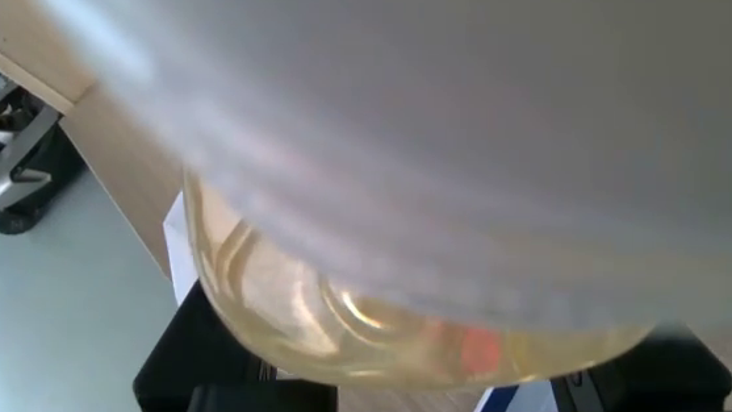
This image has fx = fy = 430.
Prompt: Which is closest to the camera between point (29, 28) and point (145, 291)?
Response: point (29, 28)

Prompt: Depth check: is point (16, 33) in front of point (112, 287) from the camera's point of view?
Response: yes

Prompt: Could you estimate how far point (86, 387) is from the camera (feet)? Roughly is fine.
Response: 4

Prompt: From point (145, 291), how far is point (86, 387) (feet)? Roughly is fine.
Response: 1

